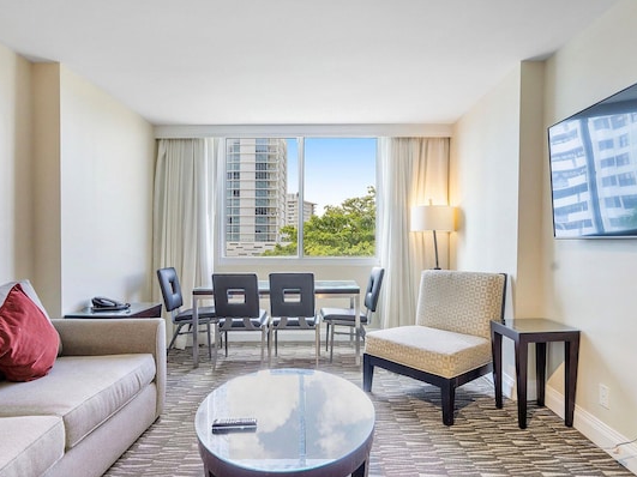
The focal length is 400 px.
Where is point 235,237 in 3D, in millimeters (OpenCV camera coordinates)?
(-1001, -4, 4868)

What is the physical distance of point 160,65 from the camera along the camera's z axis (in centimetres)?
298

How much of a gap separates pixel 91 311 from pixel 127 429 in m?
1.30

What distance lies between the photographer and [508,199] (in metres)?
3.05

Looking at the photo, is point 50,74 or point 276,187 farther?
point 276,187

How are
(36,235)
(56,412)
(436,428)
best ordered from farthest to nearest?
(36,235) > (436,428) > (56,412)

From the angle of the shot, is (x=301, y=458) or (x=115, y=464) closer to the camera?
(x=301, y=458)

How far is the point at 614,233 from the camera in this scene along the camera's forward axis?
205 cm

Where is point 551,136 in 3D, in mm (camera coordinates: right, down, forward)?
(1499, -658, 2577)

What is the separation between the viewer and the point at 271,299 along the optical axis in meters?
3.54

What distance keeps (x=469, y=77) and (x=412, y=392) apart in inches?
98.3

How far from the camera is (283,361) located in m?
3.84

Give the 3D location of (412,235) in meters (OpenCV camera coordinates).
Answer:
(1.07, -0.03, 4.56)

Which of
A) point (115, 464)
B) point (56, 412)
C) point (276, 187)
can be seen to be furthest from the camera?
point (276, 187)

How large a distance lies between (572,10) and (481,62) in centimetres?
70

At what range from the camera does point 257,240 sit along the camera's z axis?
4873 mm

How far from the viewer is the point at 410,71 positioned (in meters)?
3.04

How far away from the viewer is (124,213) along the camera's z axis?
390 cm

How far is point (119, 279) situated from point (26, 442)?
2.56 meters

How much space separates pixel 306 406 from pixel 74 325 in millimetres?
1573

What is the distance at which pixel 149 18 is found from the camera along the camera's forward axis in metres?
2.35

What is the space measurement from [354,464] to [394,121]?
371 centimetres

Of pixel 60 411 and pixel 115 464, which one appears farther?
pixel 115 464
